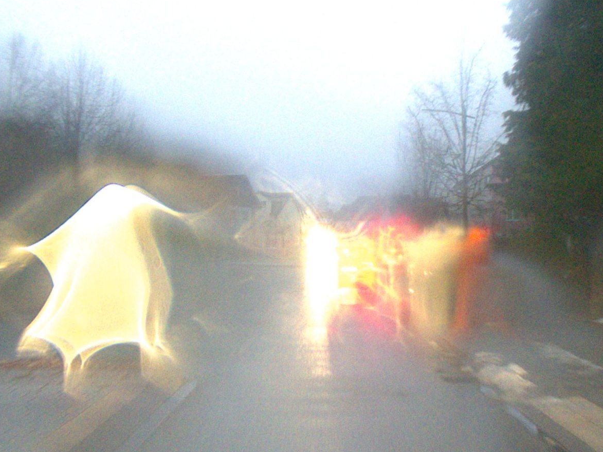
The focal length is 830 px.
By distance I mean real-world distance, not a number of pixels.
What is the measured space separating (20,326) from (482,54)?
11669mm

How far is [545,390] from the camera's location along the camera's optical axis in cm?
890

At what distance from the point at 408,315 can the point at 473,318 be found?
2529mm

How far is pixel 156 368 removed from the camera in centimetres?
932

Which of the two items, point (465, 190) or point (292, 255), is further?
point (292, 255)

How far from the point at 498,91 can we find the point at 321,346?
8.17 metres

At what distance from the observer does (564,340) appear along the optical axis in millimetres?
13117

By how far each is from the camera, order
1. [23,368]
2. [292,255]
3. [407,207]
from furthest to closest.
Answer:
[292,255]
[407,207]
[23,368]

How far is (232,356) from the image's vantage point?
11.5 m

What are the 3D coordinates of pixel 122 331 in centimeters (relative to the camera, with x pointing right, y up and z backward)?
(-213, -120, -999)

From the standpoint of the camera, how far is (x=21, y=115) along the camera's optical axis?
1003 inches

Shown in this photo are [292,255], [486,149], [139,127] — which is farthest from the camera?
[292,255]

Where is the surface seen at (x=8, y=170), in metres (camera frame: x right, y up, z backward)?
(-8.81, 1.59, -25.48)

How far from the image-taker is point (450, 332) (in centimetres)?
1489

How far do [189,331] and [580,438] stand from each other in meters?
9.08

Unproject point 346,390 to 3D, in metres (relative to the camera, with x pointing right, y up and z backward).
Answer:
(0.49, -1.71, -8.99)

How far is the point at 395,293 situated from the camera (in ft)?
87.5

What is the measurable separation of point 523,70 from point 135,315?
35.0ft

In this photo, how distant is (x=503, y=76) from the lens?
57.1 ft

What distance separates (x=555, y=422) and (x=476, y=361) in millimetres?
3824

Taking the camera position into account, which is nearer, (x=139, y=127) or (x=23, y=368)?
(x=23, y=368)

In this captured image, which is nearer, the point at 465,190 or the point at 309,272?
the point at 465,190

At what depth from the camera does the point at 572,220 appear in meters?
18.2
